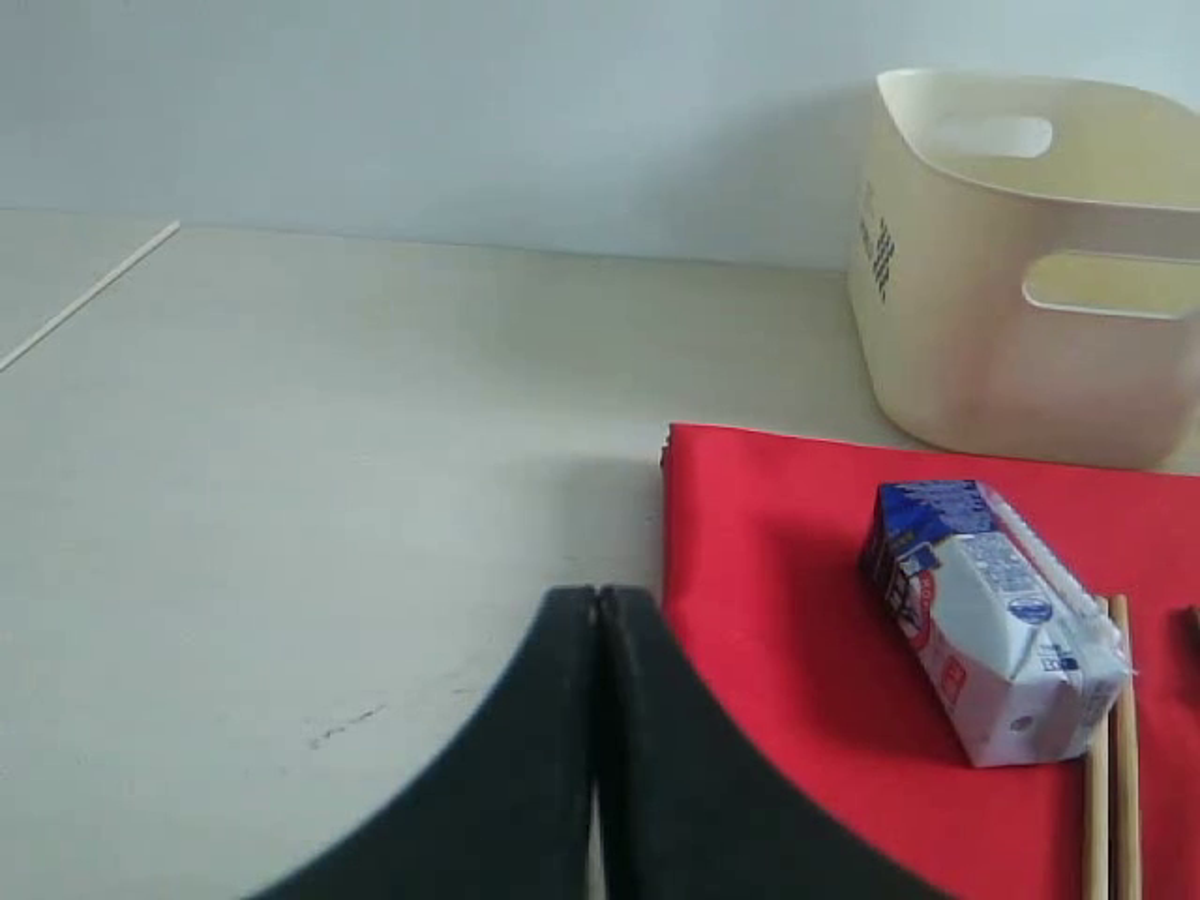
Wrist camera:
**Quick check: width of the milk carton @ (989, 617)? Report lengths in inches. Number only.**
2.4

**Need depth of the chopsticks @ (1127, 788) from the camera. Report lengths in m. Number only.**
0.307

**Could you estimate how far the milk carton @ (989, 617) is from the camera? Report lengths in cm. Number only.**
31.4

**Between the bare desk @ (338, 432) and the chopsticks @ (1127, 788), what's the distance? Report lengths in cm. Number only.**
37.3

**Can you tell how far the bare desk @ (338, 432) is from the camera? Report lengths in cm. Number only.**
48.2

